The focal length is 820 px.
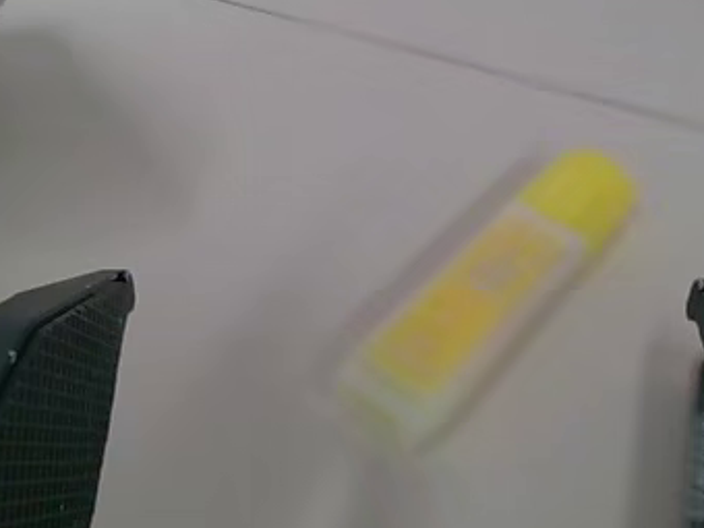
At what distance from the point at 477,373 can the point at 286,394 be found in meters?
0.042

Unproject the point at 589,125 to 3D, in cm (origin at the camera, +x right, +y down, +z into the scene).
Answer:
(7.5, -4.4, 26.1)

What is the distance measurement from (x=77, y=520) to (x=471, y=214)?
0.156 metres

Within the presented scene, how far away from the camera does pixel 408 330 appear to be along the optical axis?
185 mm

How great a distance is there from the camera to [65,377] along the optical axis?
77 millimetres

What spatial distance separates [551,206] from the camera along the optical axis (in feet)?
0.720

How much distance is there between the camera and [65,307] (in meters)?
0.081

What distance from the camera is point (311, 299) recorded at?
0.625 ft

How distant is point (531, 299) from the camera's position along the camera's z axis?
7.69 inches

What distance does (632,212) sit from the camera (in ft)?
0.734

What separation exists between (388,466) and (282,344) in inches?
1.41

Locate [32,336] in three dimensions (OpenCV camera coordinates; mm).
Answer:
(-29, 6, 73)

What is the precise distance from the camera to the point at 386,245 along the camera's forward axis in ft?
0.678

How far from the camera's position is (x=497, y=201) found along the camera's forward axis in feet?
0.737

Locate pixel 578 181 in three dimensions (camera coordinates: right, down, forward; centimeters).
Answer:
(6.2, -2.3, 22.7)
